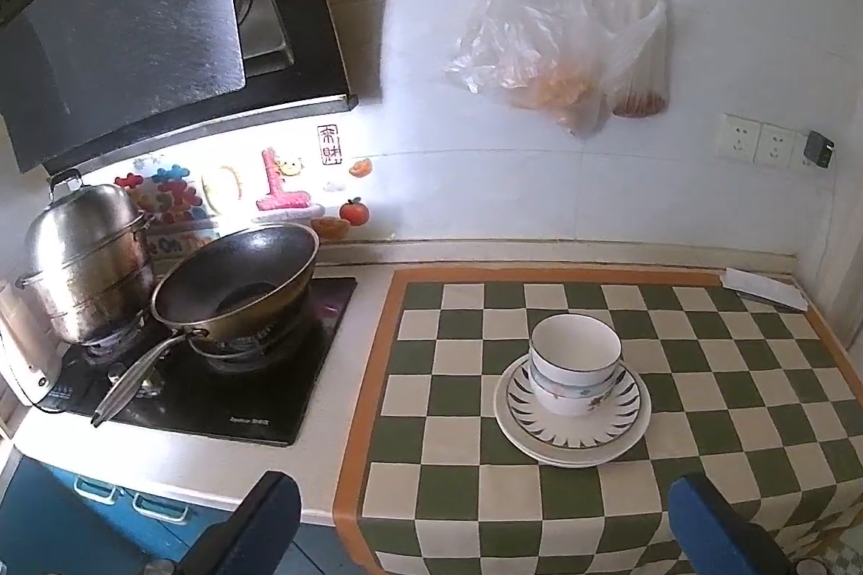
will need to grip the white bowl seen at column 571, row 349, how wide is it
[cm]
11.0 cm
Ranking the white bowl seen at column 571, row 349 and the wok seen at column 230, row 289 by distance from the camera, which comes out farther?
the wok
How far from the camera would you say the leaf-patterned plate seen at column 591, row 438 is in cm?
54.4 cm
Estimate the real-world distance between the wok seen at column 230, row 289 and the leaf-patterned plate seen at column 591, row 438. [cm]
65.8 cm
